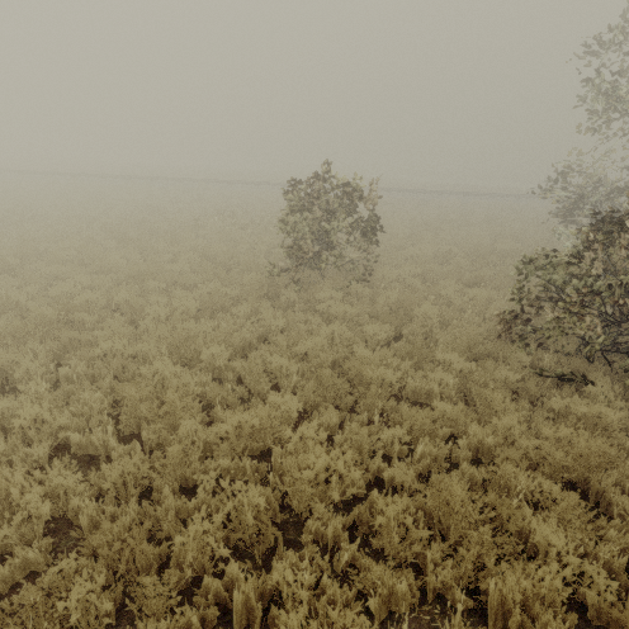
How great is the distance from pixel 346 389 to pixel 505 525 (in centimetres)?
269

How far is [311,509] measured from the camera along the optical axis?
4.52 m

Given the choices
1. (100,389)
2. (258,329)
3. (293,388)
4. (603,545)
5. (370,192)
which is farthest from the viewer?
(370,192)

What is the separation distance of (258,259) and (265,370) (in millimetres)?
6659

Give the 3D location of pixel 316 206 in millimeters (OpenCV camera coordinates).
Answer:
(4, -2693, 10434)

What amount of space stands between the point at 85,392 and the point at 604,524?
6785 millimetres

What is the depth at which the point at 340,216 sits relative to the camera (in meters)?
10.5

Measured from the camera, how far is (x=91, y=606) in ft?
10.00

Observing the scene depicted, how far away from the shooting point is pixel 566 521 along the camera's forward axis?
4.35 meters

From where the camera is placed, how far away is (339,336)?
8520 millimetres

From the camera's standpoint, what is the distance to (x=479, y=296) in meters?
10.8

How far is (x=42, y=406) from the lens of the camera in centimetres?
525

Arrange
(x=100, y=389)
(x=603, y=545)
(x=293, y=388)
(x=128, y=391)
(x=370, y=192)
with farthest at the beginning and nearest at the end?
1. (x=370, y=192)
2. (x=293, y=388)
3. (x=100, y=389)
4. (x=128, y=391)
5. (x=603, y=545)

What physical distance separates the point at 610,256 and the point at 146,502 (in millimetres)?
8216

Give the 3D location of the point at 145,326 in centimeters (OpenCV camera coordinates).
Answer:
(-353, 26, 816)

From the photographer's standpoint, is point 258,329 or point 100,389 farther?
point 258,329

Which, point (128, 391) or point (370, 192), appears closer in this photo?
point (128, 391)

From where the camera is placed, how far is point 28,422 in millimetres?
4732

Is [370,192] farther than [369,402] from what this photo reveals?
Yes

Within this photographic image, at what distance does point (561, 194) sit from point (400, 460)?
12.1m

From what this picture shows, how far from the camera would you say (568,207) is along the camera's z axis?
13.6m

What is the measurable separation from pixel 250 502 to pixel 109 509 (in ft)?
4.99
